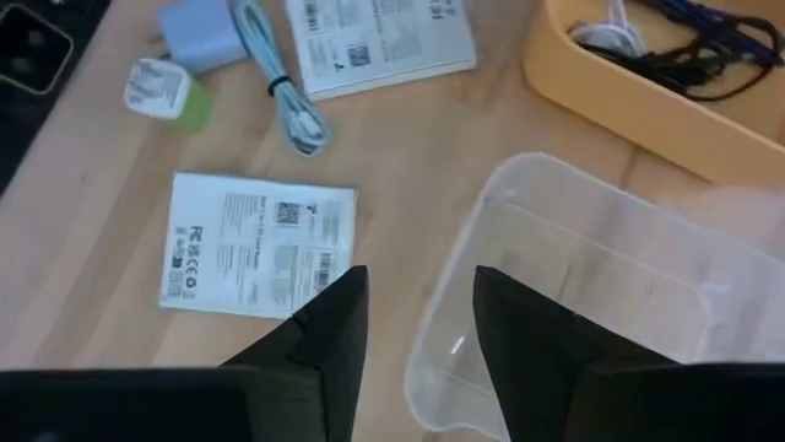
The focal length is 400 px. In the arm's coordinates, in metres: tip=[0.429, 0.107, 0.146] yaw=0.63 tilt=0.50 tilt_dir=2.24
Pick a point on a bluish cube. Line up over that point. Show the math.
Bluish cube: pixel (204, 30)
Where the gripper would land: (413, 282)
Offset right in the picture: about -0.124 m
Offset up in the picture: about 0.147 m
Picture right, in the arm's axes = (cos(yaw), sin(yaw)) = (cos(0.63), sin(0.63)) = (0.808, 0.589)
Picture up, in the arm's axes = (-sin(yaw), cos(yaw)) = (-0.589, 0.808)
Move = offset right * picture right + offset up * picture up = -0.124 * (0.808, 0.589) + 0.147 * (-0.589, 0.808) = (-0.187, 0.046) m
New position = tip + move = (0.429, 0.107) + (-0.187, 0.046) = (0.242, 0.153) m
Length of the move = sqrt((-0.187)^2 + 0.046^2) = 0.193 m
Lined up before the move (within 0.02 m)? 0.193 >= 0.02, so no
